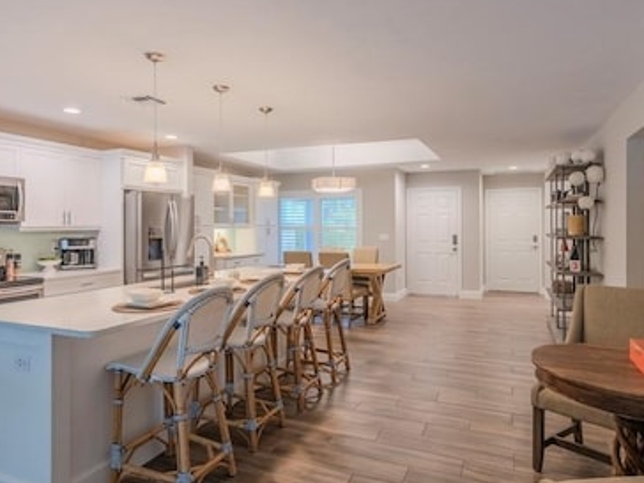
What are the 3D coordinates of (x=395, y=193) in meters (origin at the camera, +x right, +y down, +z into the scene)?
(1.29, -0.84, 8.80)

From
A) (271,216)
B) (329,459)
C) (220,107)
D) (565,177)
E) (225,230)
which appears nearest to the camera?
(329,459)

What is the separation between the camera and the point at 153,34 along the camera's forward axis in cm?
271

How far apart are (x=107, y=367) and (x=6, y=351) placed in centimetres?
45

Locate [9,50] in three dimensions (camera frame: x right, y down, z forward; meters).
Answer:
(-1.87, -1.13, 2.90)

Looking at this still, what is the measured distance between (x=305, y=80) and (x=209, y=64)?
72cm

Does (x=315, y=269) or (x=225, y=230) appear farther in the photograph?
(x=225, y=230)

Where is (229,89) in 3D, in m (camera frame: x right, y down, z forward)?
(-0.71, -1.15, 3.75)

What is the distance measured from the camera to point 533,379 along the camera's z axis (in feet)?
13.9

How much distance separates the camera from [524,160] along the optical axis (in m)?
8.01

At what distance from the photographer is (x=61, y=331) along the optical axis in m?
1.99

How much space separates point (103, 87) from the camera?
11.9 ft

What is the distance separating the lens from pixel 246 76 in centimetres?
347

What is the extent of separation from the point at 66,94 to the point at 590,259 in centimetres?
552

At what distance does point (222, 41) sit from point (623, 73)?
275 centimetres

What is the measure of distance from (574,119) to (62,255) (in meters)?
5.36

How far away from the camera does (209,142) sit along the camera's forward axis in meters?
5.98

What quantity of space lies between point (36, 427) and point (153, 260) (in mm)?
3499

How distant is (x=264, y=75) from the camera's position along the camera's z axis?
3.45m

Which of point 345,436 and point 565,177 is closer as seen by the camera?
point 345,436

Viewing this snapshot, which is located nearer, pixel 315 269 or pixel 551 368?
pixel 551 368

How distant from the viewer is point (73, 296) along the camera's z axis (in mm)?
2929

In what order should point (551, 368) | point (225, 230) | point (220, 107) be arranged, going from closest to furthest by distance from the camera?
point (551, 368) → point (220, 107) → point (225, 230)
